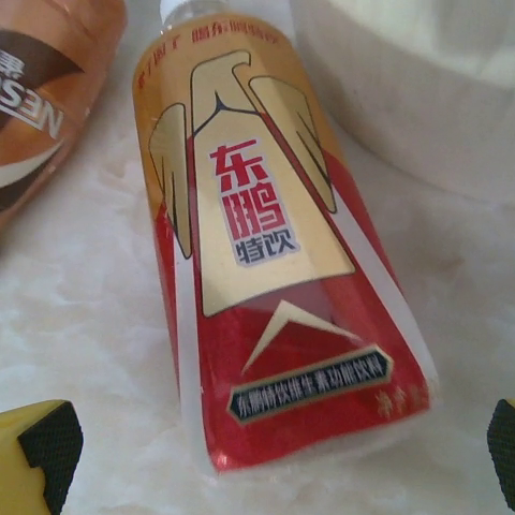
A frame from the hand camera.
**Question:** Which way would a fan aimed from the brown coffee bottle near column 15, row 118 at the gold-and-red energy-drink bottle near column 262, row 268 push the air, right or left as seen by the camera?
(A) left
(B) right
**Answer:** B

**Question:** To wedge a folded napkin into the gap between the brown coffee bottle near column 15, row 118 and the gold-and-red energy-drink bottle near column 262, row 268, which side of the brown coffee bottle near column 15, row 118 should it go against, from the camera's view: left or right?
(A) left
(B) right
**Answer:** B

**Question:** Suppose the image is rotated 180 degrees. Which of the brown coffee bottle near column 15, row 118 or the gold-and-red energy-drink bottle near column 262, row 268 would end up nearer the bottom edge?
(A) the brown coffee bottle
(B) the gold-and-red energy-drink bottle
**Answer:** A

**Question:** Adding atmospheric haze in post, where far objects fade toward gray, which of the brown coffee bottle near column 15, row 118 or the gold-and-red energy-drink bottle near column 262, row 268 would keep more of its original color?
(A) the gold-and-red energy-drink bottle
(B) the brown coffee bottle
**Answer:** A

